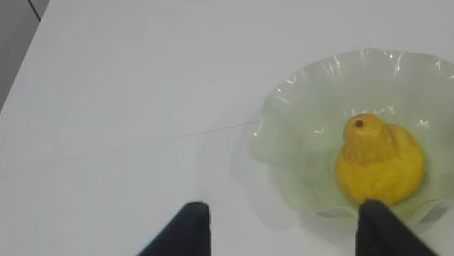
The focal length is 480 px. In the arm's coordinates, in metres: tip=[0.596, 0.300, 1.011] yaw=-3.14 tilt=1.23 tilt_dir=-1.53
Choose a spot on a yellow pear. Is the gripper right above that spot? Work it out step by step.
Yellow pear: pixel (379, 165)
Where the gripper would land: below the picture
Offset right in the picture: about 0.060 m
Offset up in the picture: about 0.190 m
Picture right, in the arm's axes = (cos(yaw), sin(yaw)) = (cos(-3.14), sin(-3.14)) = (-1.000, -0.002)
Picture up, in the arm's axes = (-sin(yaw), cos(yaw)) = (0.002, -1.000)
Move = offset right * picture right + offset up * picture up = 0.060 * (-1.000, -0.002) + 0.190 * (0.002, -1.000) = (-0.060, -0.190) m
Target = tip + move = (0.596, 0.300) + (-0.060, -0.190) = (0.536, 0.110) m
Distance to move = sqrt((-0.060)^2 + (-0.190)^2) = 0.199 m
Lined up (within 0.02 m)? 0.199 >= 0.02, so no
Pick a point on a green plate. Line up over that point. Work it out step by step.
Green plate: pixel (298, 99)
Where the gripper would land: below the picture
Offset right in the picture: about -0.003 m
Offset up in the picture: about 0.300 m
Picture right, in the arm's axes = (cos(yaw), sin(yaw)) = (cos(-3.14), sin(-3.14)) = (-1.000, -0.002)
Picture up, in the arm's axes = (-sin(yaw), cos(yaw)) = (0.002, -1.000)
Move = offset right * picture right + offset up * picture up = -0.003 * (-1.000, -0.002) + 0.300 * (0.002, -1.000) = (0.004, -0.300) m
Target = tip + move = (0.596, 0.300) + (0.004, -0.300) = (0.600, 0.000) m
Distance to move = sqrt(0.004^2 + (-0.300)^2) = 0.300 m
Lined up before the move (within 0.02 m)? 0.300 >= 0.02, so no
